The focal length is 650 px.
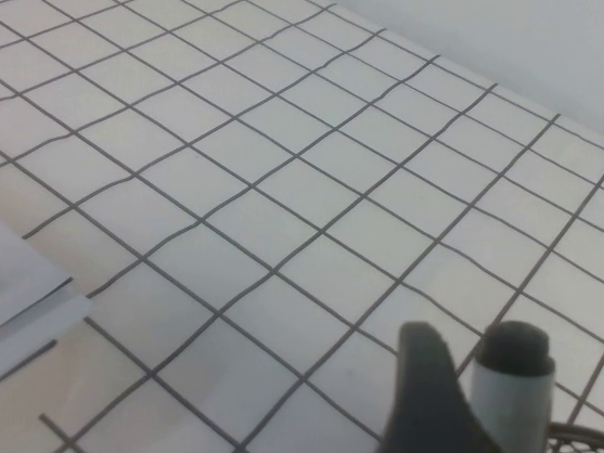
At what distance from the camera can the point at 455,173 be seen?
0.41 meters

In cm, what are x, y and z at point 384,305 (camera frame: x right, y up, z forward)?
(4.0, -3.8, 31.8)

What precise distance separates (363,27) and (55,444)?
405mm

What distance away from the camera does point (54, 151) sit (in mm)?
367

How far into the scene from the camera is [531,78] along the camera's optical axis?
486 mm

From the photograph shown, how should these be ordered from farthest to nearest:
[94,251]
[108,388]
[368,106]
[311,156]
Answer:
[368,106] > [311,156] > [94,251] > [108,388]

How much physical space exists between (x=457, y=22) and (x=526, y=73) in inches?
2.58

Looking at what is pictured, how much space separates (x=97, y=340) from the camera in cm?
27.7

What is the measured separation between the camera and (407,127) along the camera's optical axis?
437mm

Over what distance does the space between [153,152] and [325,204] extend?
0.10 metres

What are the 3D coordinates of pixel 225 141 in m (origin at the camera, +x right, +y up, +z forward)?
(-0.046, 0.051, 0.396)

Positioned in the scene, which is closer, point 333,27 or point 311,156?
point 311,156

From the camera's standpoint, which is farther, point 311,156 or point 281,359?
point 311,156

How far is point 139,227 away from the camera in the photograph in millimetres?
332

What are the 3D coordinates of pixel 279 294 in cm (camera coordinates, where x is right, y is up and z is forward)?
(-1.1, -3.2, 31.2)

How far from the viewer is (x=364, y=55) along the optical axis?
500 mm

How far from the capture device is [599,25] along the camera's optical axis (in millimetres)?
441

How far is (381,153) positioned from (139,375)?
0.21 metres

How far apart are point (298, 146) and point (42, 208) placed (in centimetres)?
15.3

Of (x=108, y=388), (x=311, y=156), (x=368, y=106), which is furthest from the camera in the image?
(x=368, y=106)

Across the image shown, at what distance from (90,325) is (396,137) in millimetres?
233

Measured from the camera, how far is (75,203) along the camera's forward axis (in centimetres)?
33.8

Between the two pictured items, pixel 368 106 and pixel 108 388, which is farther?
pixel 368 106
